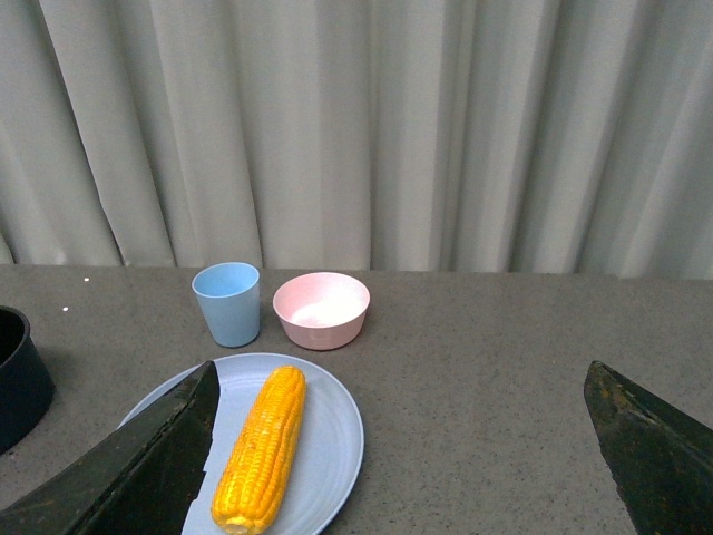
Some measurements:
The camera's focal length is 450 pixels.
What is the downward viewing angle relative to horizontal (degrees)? 30
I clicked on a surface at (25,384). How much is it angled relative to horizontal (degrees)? 86
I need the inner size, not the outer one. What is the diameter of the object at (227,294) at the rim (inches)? 2.8
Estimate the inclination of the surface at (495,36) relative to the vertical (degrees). 3
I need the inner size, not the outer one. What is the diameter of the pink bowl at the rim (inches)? 4.5
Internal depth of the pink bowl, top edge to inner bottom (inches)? 1.7
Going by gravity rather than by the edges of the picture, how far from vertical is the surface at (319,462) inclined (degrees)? 87
